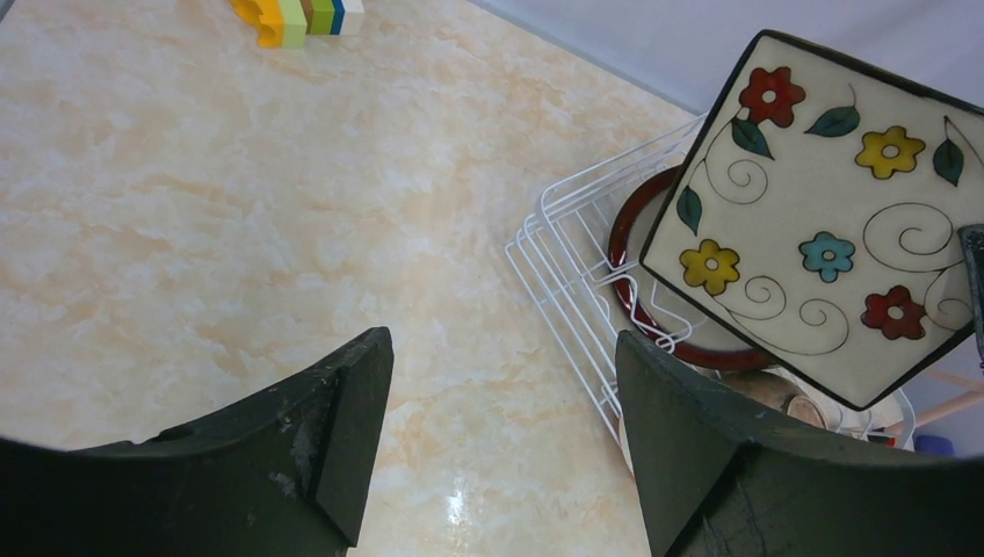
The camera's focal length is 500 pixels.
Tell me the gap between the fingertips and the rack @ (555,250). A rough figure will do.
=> 15 in
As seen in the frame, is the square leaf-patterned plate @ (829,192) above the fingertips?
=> yes
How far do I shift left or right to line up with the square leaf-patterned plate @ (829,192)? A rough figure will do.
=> right 9 in
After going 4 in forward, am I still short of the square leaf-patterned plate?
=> yes
